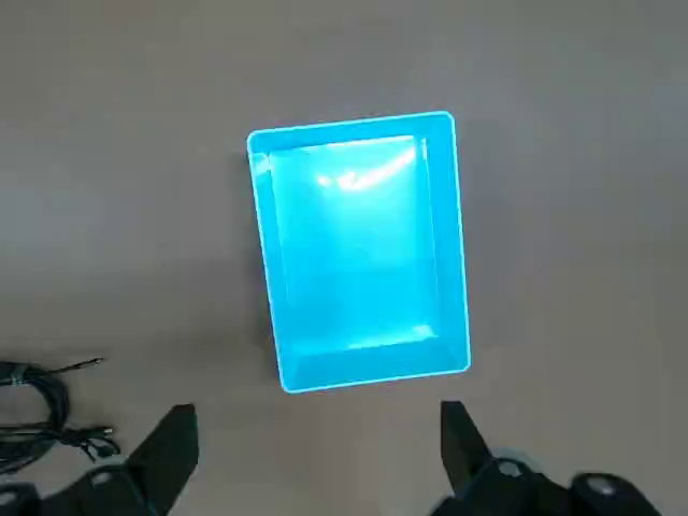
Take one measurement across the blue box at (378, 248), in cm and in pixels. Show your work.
Physical size ≈ 25.4 cm
Edge pixels: (264, 263), (461, 238)
Size in the image = sqrt((461 - 264)^2 + (263 - 238)^2) = 199 px
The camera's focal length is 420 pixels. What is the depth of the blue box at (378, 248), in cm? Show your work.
Depth = focal length * physical size / size in the image = 420 * 25.4 / 199 = 53.6 cm
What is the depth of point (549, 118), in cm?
58.2
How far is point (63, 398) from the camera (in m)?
0.598
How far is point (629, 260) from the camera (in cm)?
61.6
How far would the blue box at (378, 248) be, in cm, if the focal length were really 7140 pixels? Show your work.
Depth = focal length * physical size / size in the image = 7140 * 25.4 / 199 = 911.3 cm
